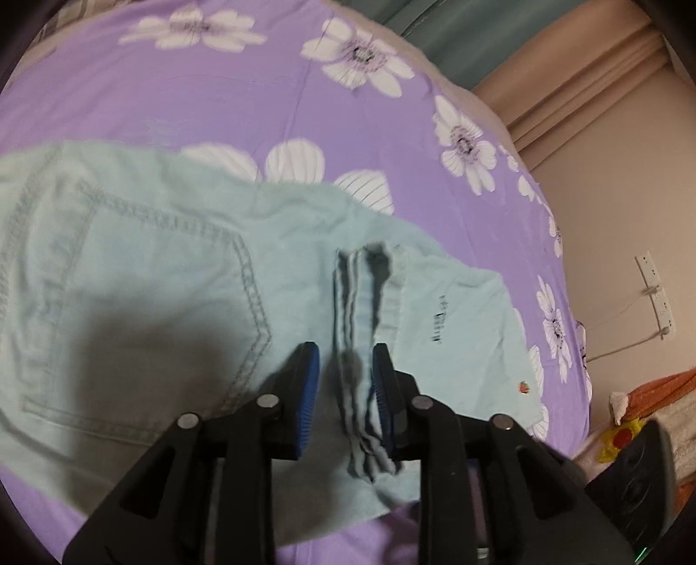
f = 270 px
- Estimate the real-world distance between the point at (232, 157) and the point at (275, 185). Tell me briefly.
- Estimated: 4.8 cm.
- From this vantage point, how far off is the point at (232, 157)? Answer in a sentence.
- It's about 15.5 cm away.
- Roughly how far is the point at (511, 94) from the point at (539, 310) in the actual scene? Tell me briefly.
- Looks like 123.9 cm.
